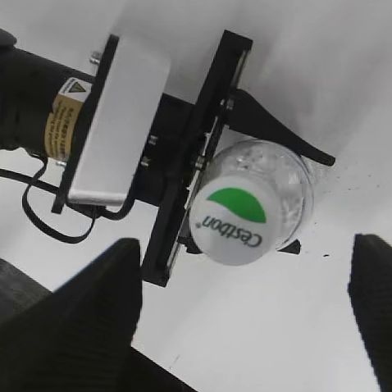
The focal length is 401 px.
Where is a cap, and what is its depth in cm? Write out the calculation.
Pixel: (229, 222)
Edges: (190, 220), (280, 220)
Size in pixels = 280 - 190 = 90 px
Actual size ~ 3.1 cm
Distance from the camera = focal length * actual size / size in pixels = 401 * 3.1 / 90 = 13.8 cm
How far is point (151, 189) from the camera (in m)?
0.225
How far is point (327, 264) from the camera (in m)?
0.316
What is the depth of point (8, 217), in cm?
35.2
